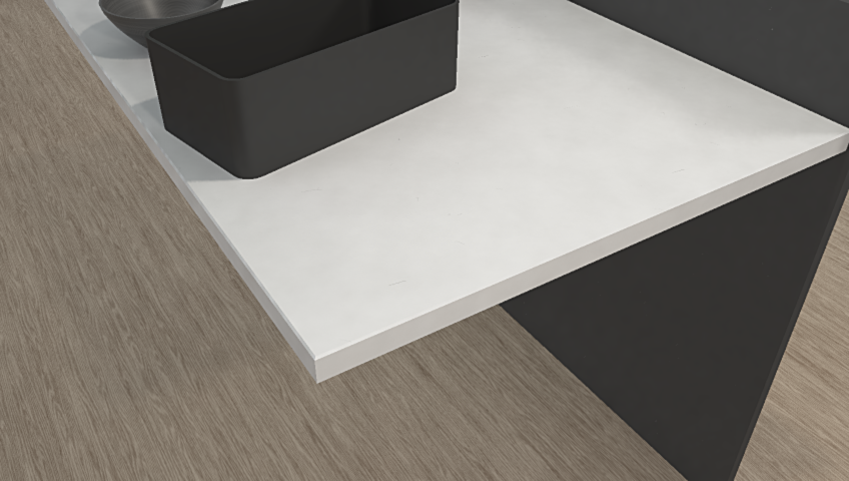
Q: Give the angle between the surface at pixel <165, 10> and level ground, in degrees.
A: 50 degrees
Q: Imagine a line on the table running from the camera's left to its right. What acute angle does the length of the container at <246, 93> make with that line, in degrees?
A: 45 degrees
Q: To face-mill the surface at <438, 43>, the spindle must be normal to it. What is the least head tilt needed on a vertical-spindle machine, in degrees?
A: 90 degrees
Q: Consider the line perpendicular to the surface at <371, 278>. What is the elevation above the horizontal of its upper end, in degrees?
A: 90 degrees
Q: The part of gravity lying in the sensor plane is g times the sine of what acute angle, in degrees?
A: 53 degrees
